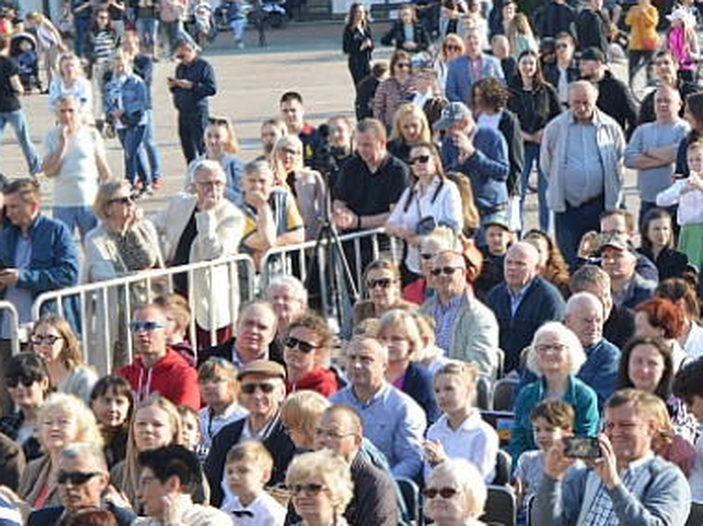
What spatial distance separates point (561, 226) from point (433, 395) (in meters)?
5.27

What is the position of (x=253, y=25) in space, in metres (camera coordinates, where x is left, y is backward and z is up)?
(1.92, -47.22, 4.68)

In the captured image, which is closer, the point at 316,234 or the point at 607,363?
the point at 607,363

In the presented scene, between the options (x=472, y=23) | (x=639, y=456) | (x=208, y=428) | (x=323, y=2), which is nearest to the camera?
(x=639, y=456)

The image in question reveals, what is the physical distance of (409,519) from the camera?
9.82 m

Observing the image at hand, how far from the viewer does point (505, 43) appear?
74.9 feet

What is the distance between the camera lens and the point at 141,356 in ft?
36.5

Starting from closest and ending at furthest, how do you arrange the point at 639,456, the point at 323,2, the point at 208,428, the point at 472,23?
the point at 639,456 < the point at 208,428 < the point at 472,23 < the point at 323,2

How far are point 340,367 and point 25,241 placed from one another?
201 centimetres

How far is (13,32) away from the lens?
3309 centimetres

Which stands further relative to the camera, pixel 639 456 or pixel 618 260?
pixel 618 260

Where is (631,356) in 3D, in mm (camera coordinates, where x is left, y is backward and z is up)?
(-1214, -10237, -405)

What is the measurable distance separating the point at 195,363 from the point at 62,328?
2.88 ft

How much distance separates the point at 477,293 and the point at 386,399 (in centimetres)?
328

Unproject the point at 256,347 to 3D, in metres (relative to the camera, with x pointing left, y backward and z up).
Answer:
(0.44, -11.19, -0.40)

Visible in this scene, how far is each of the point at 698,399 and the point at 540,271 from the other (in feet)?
10.0

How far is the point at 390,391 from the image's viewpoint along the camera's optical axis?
33.6 feet

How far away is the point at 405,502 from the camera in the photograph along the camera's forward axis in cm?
996

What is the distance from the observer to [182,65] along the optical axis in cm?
2332

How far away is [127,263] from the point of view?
1338cm

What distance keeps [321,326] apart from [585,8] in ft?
63.1

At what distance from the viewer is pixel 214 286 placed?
1371 centimetres

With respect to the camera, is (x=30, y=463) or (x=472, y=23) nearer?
(x=30, y=463)
